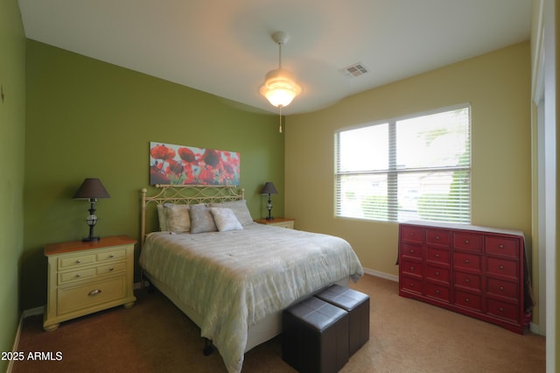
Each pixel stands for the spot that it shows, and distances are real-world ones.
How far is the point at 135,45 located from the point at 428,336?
4.06 metres

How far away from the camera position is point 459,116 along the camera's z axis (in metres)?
2.88

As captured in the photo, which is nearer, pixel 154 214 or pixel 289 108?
pixel 154 214

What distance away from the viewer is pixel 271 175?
4723 millimetres

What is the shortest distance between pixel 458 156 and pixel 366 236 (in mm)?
1639

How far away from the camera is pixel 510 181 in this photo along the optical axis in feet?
8.26

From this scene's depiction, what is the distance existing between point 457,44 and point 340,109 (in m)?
1.76

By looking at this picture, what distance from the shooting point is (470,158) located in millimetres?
2785

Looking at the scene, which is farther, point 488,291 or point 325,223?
point 325,223

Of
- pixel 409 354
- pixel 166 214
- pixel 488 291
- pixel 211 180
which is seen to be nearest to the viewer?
pixel 409 354

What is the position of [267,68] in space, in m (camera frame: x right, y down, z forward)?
(-0.16, -1.49, 2.99)

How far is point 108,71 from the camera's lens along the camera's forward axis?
2889 millimetres

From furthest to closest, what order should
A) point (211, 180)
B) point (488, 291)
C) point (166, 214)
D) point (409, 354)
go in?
point (211, 180) → point (166, 214) → point (488, 291) → point (409, 354)

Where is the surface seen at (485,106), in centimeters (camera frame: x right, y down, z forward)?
(231, -90, 267)

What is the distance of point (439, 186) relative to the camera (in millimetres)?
3021

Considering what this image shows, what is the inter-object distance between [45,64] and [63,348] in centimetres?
277

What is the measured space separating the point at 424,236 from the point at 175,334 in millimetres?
2783

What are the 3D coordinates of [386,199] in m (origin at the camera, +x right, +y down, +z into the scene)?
(1.59, 0.19, 3.53)

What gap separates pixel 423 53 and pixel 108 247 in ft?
13.1

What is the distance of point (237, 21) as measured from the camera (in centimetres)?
215

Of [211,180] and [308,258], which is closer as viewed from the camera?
[308,258]

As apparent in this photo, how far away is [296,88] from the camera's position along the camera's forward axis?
7.61ft

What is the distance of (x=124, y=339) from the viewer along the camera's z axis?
6.72 feet
